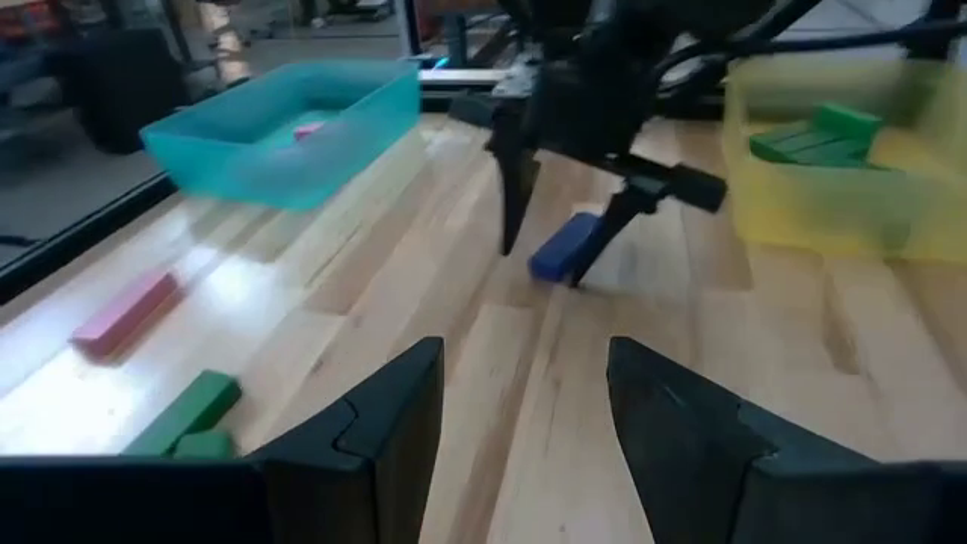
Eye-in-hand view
1. Left of the end effector or right of it, where's the yellow tray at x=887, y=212? Tell me briefly.
Should be right.
2. If I want the jaws centered on the green block at x=206, y=445 vertically in the wrist view, how far up or down do I go? Tell me briefly.
Should be 10.6 cm down.
3. how much further does the gripper need to advance to be level with the yellow tray
Tell me briefly.
21.6 cm or so.
4. How far is it from the fingertips to the pink block at x=109, y=327? Tell me briefly.
About 33.6 cm.
5. How far left or right of the fingertips is the green block at x=206, y=445? Tell me briefly.
Roughly 15.0 cm to the left.
